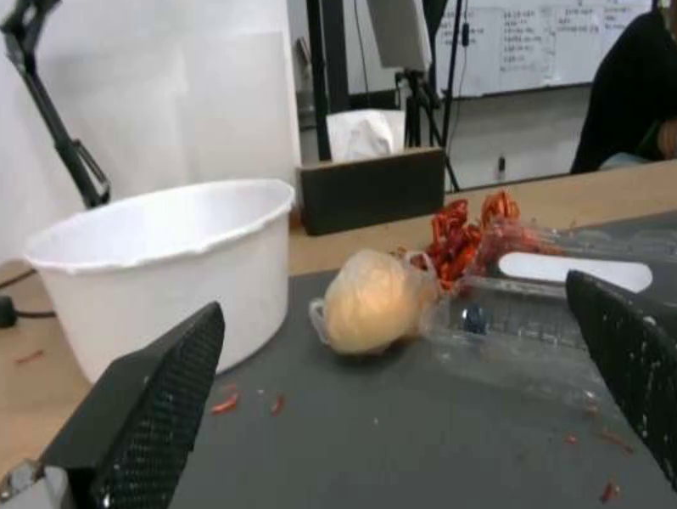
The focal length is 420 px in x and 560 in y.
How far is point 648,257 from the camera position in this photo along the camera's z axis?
13.95 inches

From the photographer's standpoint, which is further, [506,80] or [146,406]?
[506,80]

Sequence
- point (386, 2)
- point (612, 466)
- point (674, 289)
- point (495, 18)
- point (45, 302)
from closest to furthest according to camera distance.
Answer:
1. point (612, 466)
2. point (674, 289)
3. point (45, 302)
4. point (386, 2)
5. point (495, 18)

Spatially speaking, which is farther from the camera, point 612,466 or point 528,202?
point 528,202

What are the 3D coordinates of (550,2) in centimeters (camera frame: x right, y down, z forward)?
(127.0, -113.4, 241.5)

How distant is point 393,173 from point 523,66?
2282 millimetres

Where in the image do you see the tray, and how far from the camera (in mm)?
(528, 319), 324 mm

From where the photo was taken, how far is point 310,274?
19.45 inches

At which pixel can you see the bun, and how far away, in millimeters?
(373, 302), 304 millimeters

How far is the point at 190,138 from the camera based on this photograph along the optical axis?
2.205ft

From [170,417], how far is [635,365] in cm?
10.2

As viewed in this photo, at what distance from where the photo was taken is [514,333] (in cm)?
32.0

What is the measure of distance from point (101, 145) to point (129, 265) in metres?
0.476

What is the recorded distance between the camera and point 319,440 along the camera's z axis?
0.852ft

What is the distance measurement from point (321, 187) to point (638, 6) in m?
2.892

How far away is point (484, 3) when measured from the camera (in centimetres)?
237.3

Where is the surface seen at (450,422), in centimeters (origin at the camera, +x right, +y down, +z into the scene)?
(7.1, 8.0, 25.6)

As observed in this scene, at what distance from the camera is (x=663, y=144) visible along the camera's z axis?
60.51 inches

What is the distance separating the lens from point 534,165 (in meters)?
2.872
